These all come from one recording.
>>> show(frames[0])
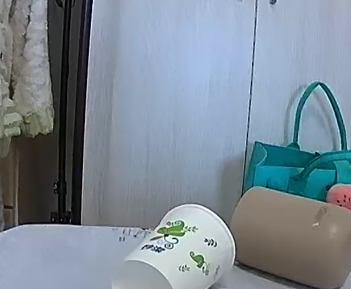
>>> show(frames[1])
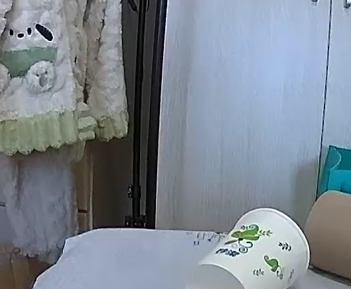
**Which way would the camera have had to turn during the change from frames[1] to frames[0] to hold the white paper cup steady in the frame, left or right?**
left

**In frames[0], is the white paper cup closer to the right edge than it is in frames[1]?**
no

